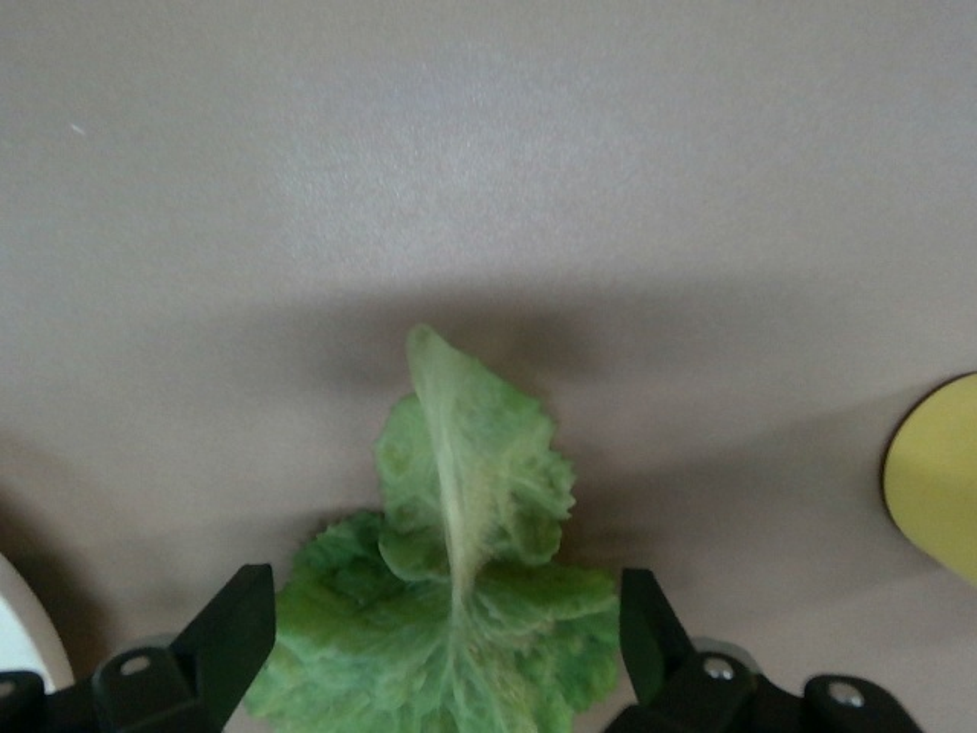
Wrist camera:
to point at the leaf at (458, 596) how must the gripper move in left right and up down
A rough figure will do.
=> Right: 1 mm, down: 10 mm
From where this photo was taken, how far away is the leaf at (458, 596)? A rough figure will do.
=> Approx. 177 mm
